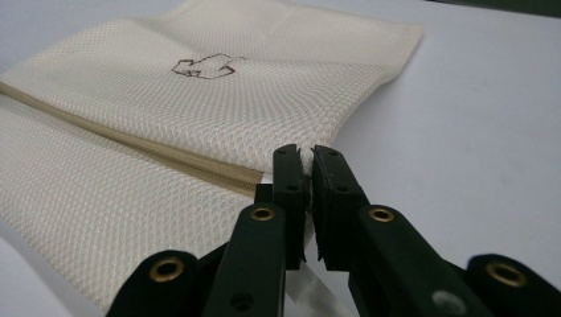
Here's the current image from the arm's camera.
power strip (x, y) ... Not in frame.
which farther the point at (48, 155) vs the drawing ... The drawing.
